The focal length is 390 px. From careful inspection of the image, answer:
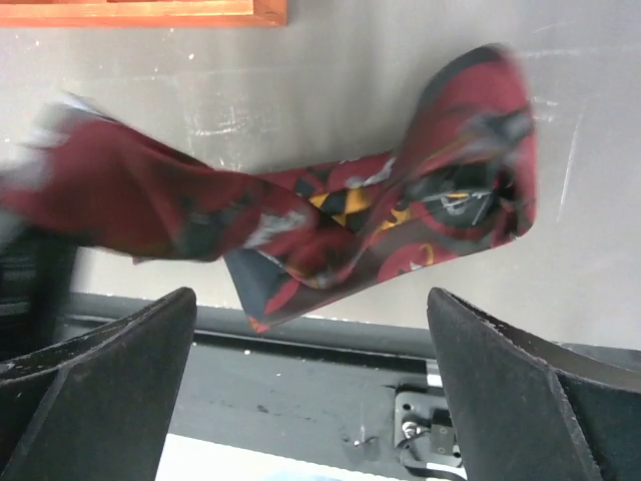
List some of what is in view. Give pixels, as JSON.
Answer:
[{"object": "tie", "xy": [331, 220]}]

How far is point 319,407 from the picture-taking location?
33.8 cm

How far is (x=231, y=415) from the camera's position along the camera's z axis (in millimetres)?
370

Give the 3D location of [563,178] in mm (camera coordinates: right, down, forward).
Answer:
(143, -38, 229)

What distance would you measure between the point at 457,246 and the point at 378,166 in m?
0.07

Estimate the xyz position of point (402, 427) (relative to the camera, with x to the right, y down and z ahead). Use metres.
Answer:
(0.066, 0.148, 0.315)

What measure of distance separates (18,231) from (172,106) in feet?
0.66

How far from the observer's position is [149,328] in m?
0.11

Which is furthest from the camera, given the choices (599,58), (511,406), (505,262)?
(505,262)

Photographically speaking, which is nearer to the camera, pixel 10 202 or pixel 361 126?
pixel 10 202

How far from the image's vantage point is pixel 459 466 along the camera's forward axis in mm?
312

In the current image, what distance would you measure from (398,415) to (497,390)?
243 millimetres

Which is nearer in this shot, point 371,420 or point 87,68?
point 87,68

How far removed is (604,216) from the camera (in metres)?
0.23

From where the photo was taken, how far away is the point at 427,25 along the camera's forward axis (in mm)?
220

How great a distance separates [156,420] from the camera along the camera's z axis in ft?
0.37

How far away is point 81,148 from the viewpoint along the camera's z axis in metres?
0.11

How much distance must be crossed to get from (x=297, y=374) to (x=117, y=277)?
184mm
